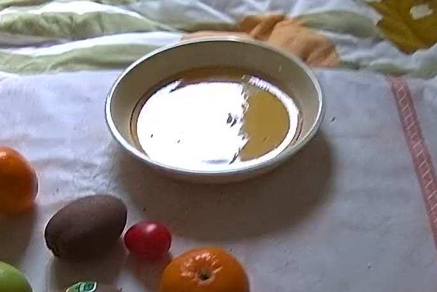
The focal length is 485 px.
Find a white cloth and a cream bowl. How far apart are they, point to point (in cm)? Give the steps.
White cloth: at (336, 220), depth: about 37.2 cm
Cream bowl: at (310, 97), depth: about 43.9 cm
Offset in the image plane: about 11.1 cm
Depth offset = 43.9 - 37.2 = 6.7 cm
Total distance = sqrt(offset in the image plane^2 + depth offset^2) = sqrt(11.1^2 + 6.7^2) = 13.0 cm
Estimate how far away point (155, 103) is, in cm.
47.7
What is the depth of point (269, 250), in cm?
36.1
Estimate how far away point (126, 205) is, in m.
0.375
